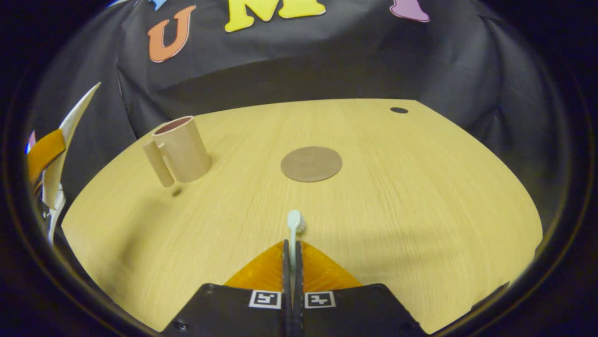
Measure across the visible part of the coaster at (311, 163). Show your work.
Real size ≈ 8.7 cm
Edges: (280, 163), (342, 163)
Apparent size = 342 - 280 = 62 px
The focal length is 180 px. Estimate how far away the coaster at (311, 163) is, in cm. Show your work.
Distance = focal length · real size / apparent size = 180 · 8.7 / 62 = 25.3 cm
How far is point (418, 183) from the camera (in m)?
0.189
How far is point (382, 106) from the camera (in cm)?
45.1
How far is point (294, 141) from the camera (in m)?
0.319
